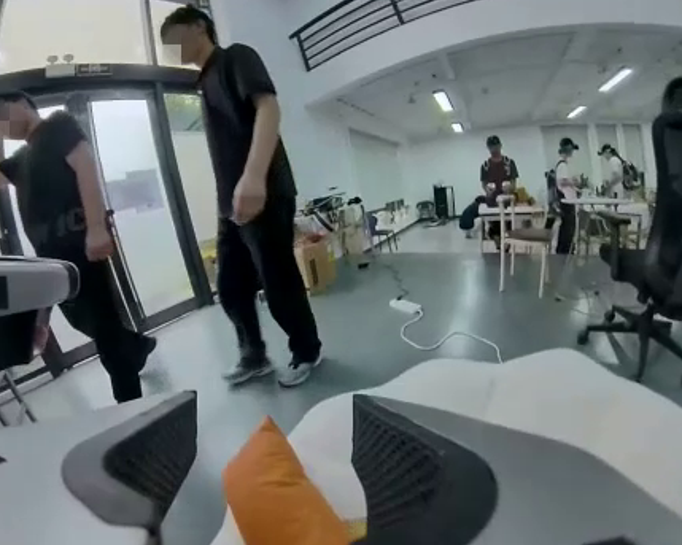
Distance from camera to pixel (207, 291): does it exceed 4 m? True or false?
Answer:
False
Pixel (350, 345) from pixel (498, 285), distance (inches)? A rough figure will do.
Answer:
52 in
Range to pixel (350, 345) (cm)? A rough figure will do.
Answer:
139 cm
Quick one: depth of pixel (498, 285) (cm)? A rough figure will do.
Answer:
186 cm
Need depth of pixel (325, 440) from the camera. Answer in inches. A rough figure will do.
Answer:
18 in
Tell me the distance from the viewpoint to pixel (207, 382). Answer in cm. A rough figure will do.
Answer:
113 cm
